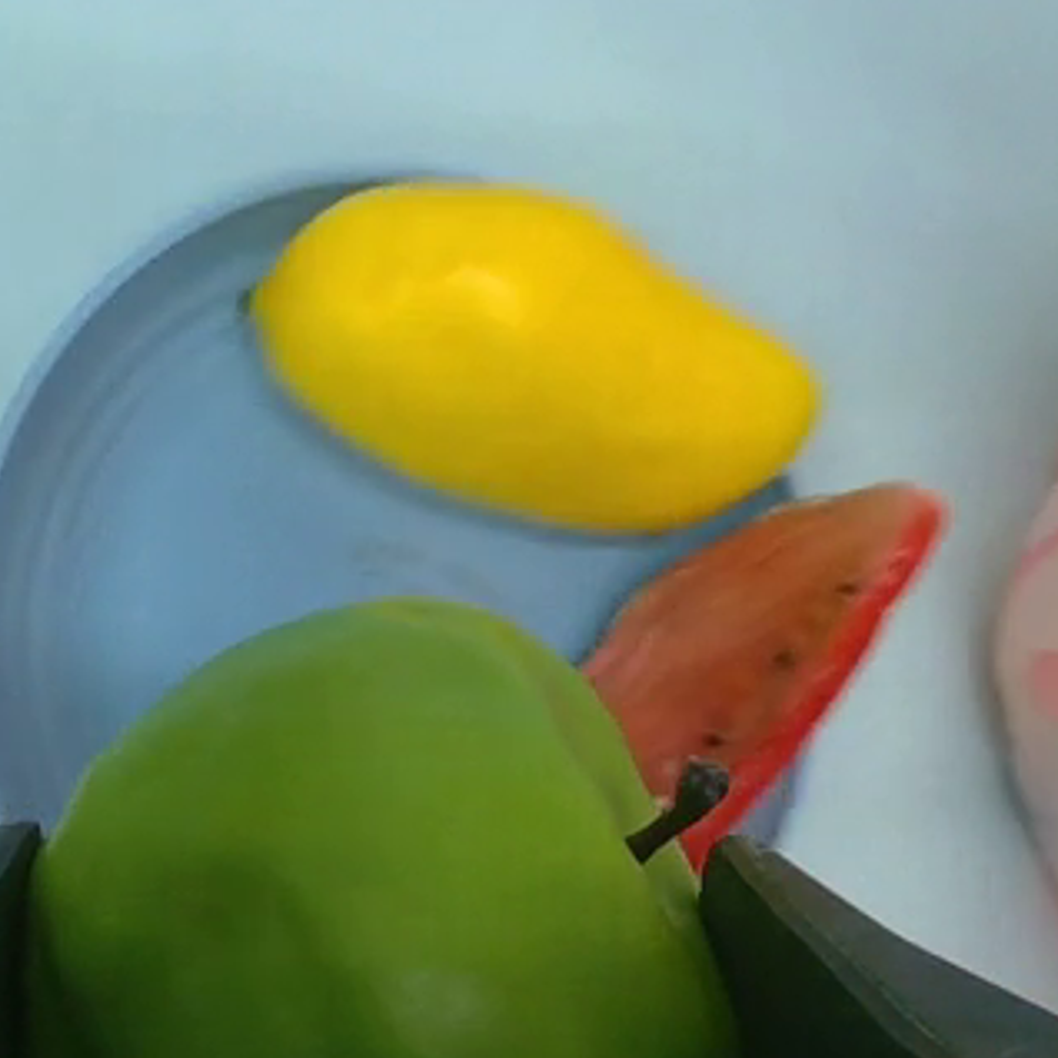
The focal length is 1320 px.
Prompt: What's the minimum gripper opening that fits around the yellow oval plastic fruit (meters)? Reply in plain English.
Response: roughly 0.062 m

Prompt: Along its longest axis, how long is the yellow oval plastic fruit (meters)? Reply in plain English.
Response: I'd guess 0.105 m.

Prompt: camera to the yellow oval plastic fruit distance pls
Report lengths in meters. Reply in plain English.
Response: Somewhere near 0.249 m.

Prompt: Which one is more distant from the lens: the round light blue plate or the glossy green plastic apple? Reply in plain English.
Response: Probably the round light blue plate.

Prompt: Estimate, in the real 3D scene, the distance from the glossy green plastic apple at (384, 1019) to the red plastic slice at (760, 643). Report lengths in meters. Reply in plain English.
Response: Straight line: 0.182 m.

